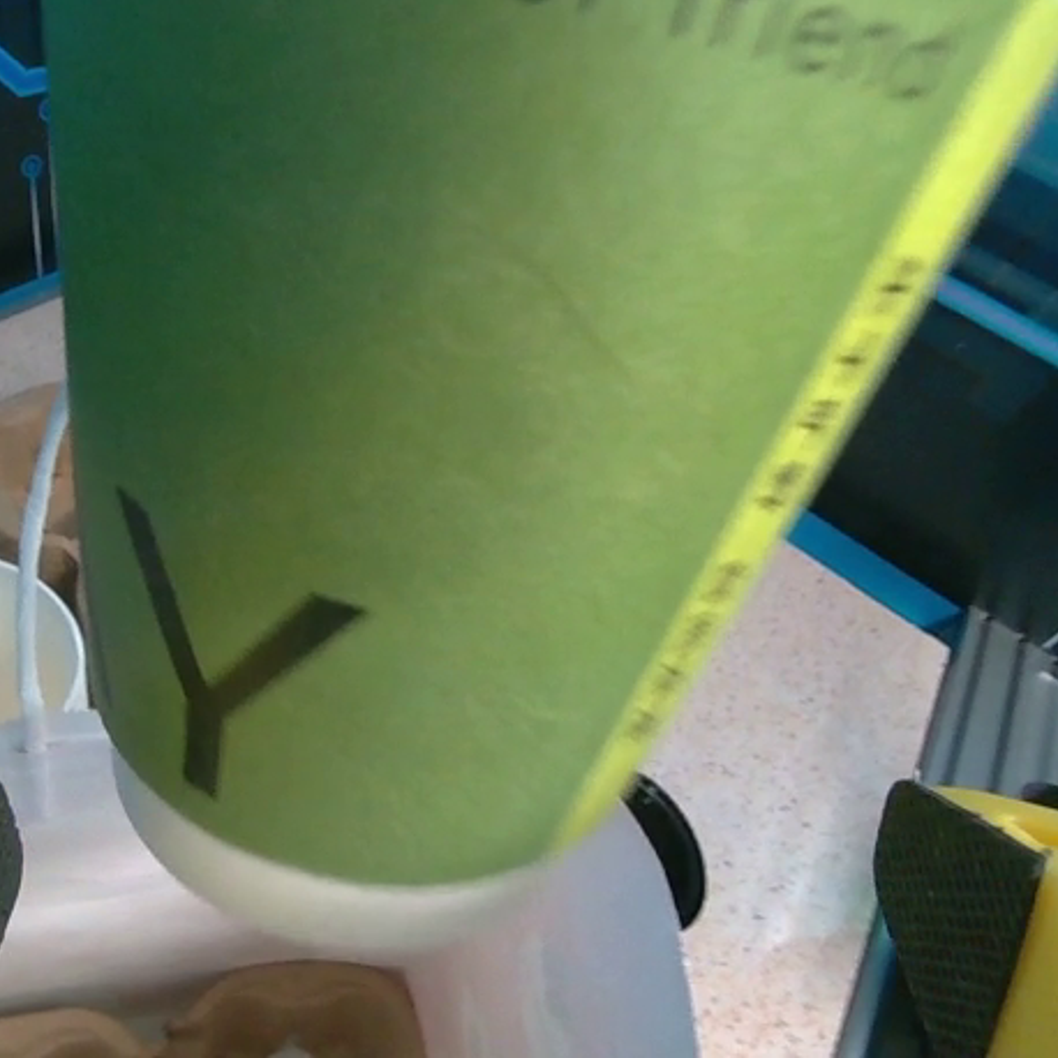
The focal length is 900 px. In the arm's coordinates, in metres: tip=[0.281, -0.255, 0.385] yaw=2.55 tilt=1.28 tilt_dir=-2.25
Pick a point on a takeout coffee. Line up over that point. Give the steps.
Takeout coffee: pixel (458, 412)
Spot straight below the gripper: (446, 832)
Error right in the picture ≈ -0.013 m
Error up in the picture ≈ 0.002 m
Picture right, in the arm's axes = (cos(yaw), sin(yaw)) = (cos(2.55), sin(2.55)) = (-0.830, 0.558)
Picture up, in the arm's axes = (-sin(yaw), cos(yaw)) = (-0.558, -0.830)
Move = error right · picture right + error up · picture up = -0.013 · (-0.830, 0.558) + 0.002 · (-0.558, -0.830) = (0.010, -0.009) m
Goal = tip + move = (0.281, -0.255) + (0.010, -0.009) = (0.291, -0.264) m
Distance to move = √(0.010² + (-0.009)²) = 0.013 m
Lined up already (within 0.02 m)? 0.013 < 0.02, so yes
